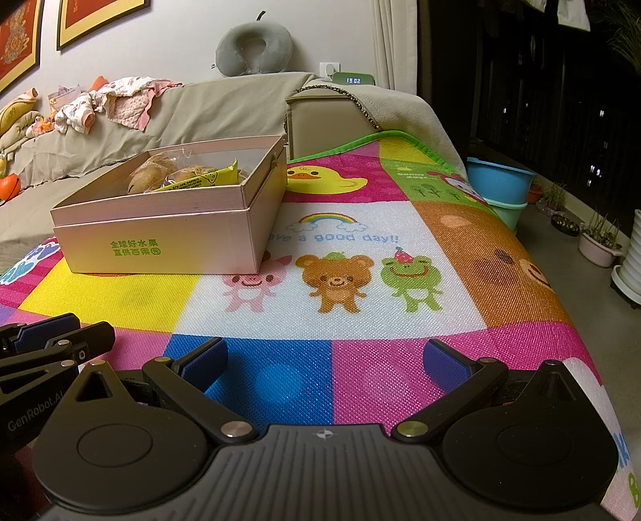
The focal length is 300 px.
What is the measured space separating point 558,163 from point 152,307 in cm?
288.7

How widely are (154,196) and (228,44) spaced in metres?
1.175

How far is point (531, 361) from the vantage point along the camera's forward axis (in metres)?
0.137

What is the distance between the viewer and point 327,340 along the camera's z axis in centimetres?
16.1

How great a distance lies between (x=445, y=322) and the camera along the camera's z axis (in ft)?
0.553

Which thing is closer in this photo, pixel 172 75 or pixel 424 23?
pixel 424 23

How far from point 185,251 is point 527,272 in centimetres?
27.4

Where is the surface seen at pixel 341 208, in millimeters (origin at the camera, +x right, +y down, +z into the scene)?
(17, -66, 309)

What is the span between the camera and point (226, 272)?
0.694 feet

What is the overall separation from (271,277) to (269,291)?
0.015 meters

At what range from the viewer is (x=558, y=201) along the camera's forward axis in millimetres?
1765

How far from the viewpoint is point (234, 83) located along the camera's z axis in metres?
0.914

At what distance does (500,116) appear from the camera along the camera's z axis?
2508 millimetres

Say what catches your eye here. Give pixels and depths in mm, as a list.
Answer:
- yellow packet [200,180]: 262 mm
- play mat [360,280]: 206 mm

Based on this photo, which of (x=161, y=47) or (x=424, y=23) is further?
(x=161, y=47)

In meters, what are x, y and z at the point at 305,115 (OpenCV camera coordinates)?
(-0.033, -0.260, 0.451)

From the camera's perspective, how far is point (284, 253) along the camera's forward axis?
9.35 inches

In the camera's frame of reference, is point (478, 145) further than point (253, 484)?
Yes
